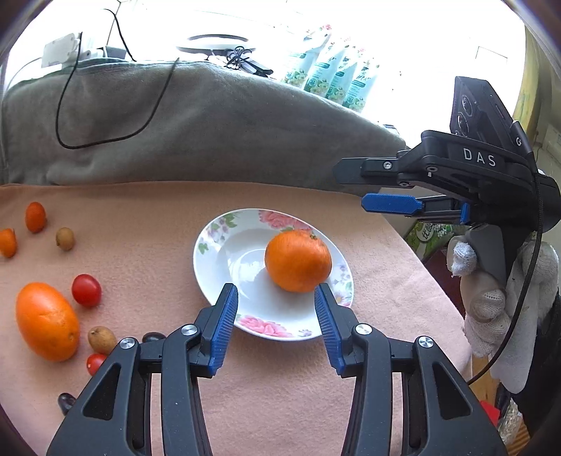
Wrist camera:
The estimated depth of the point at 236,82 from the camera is 236 mm.
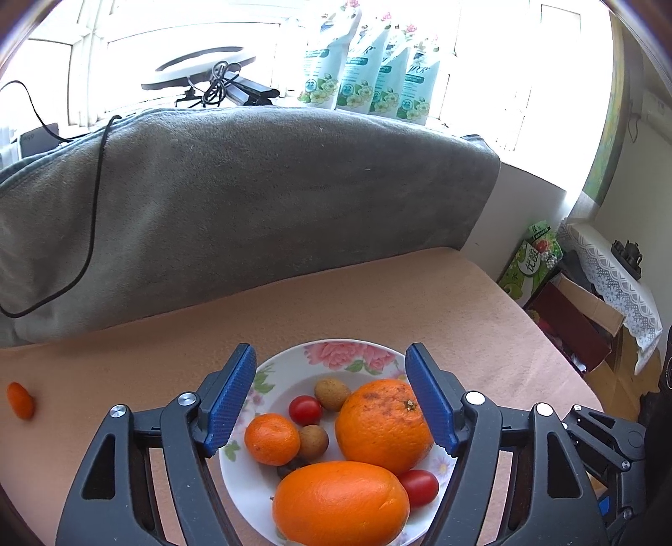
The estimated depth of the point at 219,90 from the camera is 205 mm.
